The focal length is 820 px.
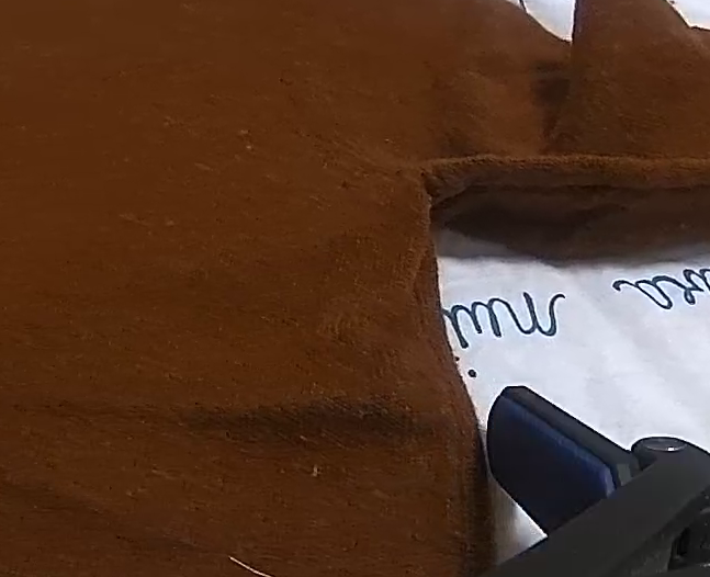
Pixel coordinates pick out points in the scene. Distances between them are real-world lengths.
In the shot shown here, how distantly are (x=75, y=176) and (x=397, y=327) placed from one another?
0.10 metres

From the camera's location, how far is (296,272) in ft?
0.61

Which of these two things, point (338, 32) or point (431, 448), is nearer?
point (431, 448)

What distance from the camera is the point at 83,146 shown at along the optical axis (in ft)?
0.71

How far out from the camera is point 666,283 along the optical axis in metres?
0.20

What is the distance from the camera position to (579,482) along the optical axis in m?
0.11

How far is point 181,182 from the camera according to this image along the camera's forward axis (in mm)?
207

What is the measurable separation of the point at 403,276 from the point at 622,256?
0.06 m

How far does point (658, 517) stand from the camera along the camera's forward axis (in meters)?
0.08

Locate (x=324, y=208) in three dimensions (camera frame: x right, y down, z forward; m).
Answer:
(-0.007, -0.019, 0.198)

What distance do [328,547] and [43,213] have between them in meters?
0.12

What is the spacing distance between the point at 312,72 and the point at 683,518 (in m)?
0.19

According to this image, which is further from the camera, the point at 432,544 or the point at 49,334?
the point at 49,334

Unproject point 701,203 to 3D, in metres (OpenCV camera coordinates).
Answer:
(0.089, -0.019, 0.196)

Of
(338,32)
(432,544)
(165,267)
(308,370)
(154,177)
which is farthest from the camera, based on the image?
(338,32)

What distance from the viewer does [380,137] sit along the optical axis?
8.84 inches

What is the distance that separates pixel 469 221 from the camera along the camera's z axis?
206 millimetres

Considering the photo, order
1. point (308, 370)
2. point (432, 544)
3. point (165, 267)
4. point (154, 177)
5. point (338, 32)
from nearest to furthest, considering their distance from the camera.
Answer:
point (432, 544) < point (308, 370) < point (165, 267) < point (154, 177) < point (338, 32)

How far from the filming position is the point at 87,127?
0.22m

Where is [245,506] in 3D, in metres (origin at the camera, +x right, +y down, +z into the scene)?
(-0.019, 0.041, 0.148)

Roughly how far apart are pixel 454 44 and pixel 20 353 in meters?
0.16

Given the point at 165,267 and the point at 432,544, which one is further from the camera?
the point at 165,267

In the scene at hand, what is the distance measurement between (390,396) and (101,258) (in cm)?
7.9
